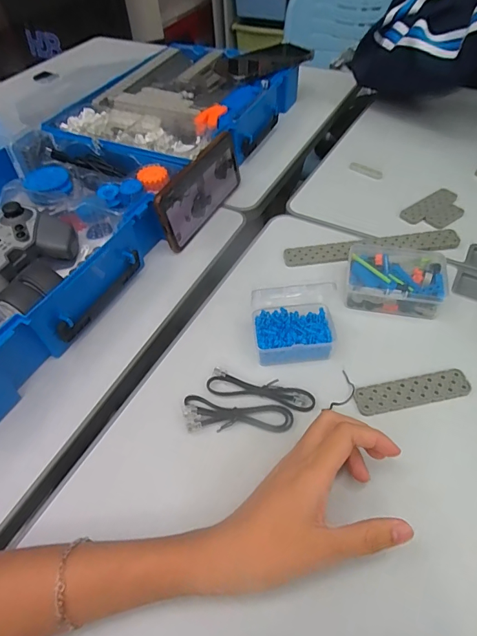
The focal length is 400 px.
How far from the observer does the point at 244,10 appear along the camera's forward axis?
1.940m

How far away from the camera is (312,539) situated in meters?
0.246

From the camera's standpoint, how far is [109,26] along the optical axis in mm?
1677

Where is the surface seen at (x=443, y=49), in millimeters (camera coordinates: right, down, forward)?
(280, -368, 549)

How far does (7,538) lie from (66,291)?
20.4cm

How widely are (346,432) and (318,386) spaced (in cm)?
8.8

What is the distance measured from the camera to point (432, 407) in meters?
0.343

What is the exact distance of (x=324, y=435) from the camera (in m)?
0.281

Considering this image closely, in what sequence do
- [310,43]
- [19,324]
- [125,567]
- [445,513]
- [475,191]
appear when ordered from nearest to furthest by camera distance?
[125,567], [445,513], [19,324], [475,191], [310,43]

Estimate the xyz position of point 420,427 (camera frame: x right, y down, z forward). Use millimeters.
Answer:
(152, 91, 334)

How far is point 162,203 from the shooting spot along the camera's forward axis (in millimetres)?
436

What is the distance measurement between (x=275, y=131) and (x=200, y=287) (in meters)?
0.368

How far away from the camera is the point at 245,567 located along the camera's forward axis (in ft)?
0.789

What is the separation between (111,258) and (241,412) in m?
0.205

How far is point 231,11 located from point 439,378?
221.8 cm

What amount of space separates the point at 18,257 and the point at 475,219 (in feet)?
1.751

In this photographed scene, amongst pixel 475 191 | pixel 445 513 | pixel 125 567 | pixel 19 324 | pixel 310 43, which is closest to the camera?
pixel 125 567

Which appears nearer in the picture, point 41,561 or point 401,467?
point 41,561

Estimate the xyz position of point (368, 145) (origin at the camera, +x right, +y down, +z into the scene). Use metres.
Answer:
(0.200, -0.265, 0.615)

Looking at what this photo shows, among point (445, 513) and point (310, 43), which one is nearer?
point (445, 513)

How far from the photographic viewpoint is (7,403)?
35.6 centimetres

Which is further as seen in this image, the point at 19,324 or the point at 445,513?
the point at 19,324

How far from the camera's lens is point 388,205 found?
514 mm
